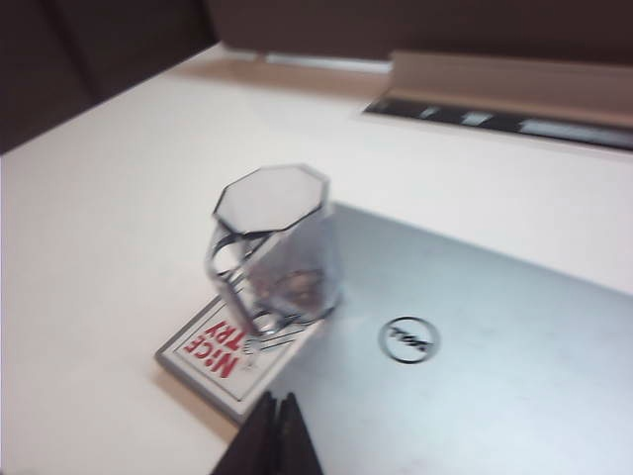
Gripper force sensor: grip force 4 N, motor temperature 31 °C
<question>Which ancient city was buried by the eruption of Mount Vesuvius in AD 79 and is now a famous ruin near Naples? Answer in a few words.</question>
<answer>Pompeii</answer>
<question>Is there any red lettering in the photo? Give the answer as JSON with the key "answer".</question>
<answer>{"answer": "yes"}</answer>
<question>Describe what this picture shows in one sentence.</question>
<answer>A clear, faceted container sits partly over a small card or box with red lettering, next to a closed silver laptop on a white table, with a dark gripper tip at the bottom edge.</answer>
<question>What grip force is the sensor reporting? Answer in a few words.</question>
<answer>4 N</answer>
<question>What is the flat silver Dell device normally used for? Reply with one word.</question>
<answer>Computing</answer>
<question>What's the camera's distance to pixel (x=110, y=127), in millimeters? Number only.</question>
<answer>789</answer>
